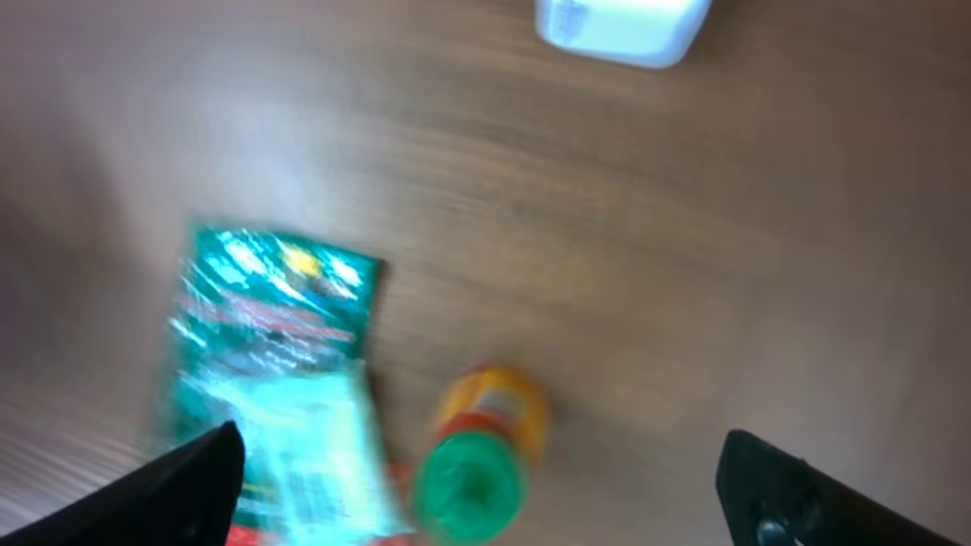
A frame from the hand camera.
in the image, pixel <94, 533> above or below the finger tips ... Below
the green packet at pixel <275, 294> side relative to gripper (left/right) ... Left
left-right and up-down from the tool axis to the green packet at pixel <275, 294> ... Left: 146 millimeters and down: 87 millimeters
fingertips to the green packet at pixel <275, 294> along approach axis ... 233 millimeters
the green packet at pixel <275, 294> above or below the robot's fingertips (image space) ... Above
